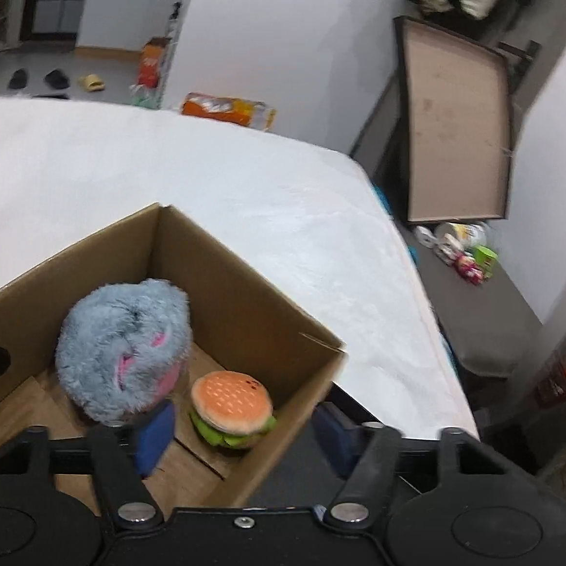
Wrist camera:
Prompt: Please state which is smaller in reality, the small plush hamburger or the fluffy grey-blue plush. Return JSON.
Response: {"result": "small plush hamburger"}

Prompt: Which direction, right or left, gets the cardboard box located at x=247, y=327 over to the fluffy grey-blue plush? Return JSON.
Response: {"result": "left"}

Prompt: Image-space vertical direction needed to move the small plush hamburger onto the fluffy grey-blue plush: up or down? Return JSON.
Response: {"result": "up"}

